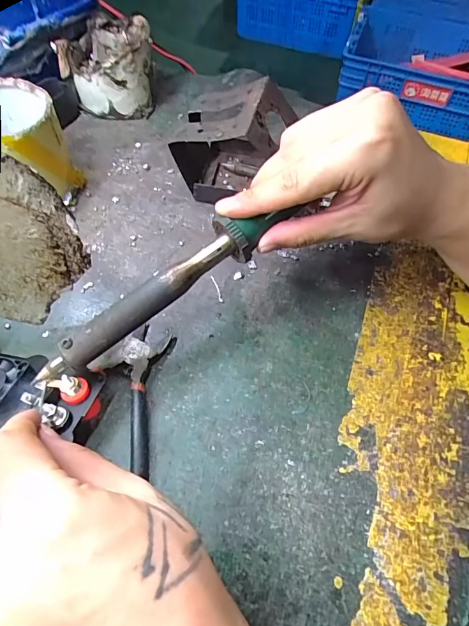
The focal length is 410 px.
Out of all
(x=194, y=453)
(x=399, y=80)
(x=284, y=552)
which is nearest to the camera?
(x=284, y=552)

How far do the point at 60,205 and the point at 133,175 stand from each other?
0.536ft

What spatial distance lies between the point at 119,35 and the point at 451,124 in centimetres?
129.3

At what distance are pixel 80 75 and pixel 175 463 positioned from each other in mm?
364

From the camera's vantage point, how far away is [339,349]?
0.951 feet

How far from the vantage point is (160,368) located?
0.906 ft

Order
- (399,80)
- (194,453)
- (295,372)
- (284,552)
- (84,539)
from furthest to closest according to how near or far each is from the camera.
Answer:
1. (399,80)
2. (295,372)
3. (194,453)
4. (284,552)
5. (84,539)

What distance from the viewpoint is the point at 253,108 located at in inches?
11.80

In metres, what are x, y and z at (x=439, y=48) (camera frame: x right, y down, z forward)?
(0.751, -0.964, 1.503)

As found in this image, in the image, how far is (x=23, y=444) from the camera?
0.531 ft

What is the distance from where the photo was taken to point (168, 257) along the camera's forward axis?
32.5 cm

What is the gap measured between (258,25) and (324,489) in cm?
219.6

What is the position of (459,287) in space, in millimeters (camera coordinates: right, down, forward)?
(176, -20, 321)

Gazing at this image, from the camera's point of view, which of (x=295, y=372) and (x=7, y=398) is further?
(x=295, y=372)

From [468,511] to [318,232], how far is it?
18.3 cm

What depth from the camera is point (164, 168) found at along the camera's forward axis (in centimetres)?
38.0

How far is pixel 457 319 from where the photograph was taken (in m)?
0.30

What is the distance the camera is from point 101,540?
0.453 feet

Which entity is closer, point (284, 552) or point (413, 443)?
point (284, 552)

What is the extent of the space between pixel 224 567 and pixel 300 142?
240mm

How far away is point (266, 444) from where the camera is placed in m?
0.25

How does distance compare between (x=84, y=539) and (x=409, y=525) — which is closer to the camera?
(x=84, y=539)

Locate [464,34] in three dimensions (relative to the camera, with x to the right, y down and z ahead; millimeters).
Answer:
(807, -973, 1442)
